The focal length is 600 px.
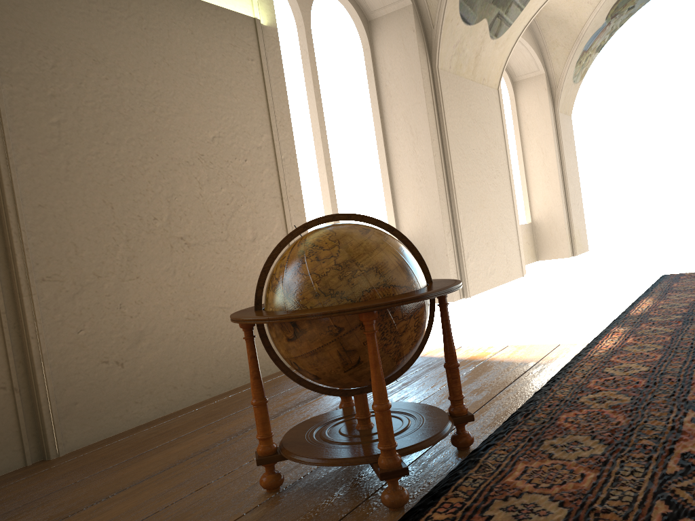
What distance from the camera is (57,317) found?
4644 mm

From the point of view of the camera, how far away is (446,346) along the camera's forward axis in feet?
11.3

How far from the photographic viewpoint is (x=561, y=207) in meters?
17.0

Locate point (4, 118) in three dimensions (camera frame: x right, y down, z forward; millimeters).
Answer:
(-2534, -1139, 4445)

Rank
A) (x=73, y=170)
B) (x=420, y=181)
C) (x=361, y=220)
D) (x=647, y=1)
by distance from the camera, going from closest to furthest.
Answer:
(x=361, y=220), (x=73, y=170), (x=420, y=181), (x=647, y=1)

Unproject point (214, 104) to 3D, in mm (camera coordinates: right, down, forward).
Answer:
(-1373, -1743, 6225)

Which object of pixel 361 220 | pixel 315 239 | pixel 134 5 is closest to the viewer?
pixel 315 239

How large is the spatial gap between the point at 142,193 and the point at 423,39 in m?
7.03

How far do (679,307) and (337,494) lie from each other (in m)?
5.30

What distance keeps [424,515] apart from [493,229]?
399 inches

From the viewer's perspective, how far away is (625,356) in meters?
4.95

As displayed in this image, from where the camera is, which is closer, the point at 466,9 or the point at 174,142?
the point at 174,142

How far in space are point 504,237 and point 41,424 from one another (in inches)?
400

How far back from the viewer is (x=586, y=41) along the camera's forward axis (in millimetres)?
16521

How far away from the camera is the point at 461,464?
10.4ft

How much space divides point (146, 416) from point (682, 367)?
4294 mm

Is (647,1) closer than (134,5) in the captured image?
No

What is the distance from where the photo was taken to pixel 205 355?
5.81 meters

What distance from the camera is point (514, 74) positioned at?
1719 centimetres

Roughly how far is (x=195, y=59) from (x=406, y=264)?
408cm

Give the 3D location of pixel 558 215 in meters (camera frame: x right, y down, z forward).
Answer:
(6.00, -1.63, 17.13)

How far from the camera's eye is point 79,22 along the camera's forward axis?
5.04m
